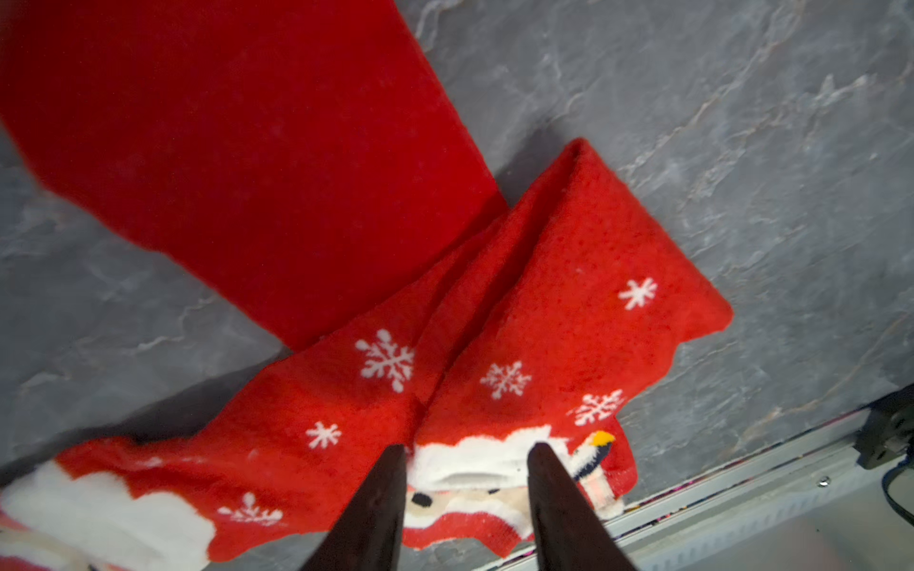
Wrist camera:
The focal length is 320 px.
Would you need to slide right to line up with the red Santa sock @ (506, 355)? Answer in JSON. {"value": true}
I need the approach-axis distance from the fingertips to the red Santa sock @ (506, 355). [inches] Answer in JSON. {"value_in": 0.6}
